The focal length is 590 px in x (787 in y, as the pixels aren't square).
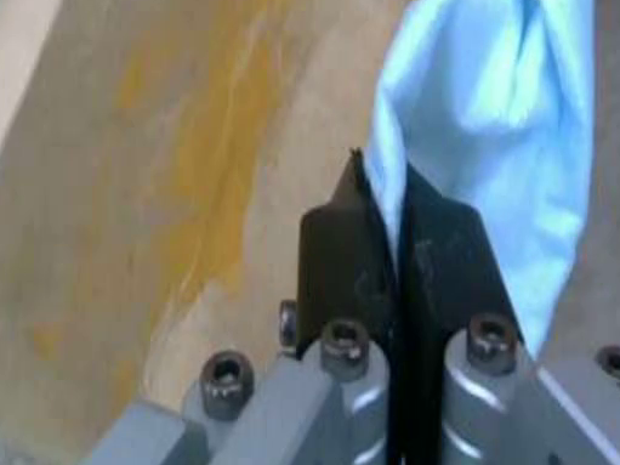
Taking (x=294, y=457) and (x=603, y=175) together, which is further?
(x=603, y=175)

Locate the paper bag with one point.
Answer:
(143, 98)

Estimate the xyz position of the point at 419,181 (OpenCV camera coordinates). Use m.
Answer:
(0.024, -0.008, 0.126)

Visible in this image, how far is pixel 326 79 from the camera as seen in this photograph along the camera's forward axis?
0.194 metres

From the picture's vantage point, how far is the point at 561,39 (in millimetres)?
128

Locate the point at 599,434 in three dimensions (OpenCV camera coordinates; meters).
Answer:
(0.035, 0.018, 0.072)

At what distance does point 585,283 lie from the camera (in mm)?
184

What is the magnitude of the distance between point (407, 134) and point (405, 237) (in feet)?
0.076

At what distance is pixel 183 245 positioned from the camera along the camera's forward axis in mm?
203

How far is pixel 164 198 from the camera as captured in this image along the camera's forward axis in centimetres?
19.9

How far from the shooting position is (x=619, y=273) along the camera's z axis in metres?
0.183

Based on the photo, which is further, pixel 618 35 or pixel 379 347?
pixel 618 35

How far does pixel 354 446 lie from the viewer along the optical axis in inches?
3.60

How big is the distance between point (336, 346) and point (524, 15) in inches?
3.03

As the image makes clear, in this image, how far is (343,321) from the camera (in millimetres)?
97

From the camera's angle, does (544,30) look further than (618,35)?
No

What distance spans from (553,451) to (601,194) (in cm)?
12.8

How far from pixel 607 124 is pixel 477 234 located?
0.104 metres
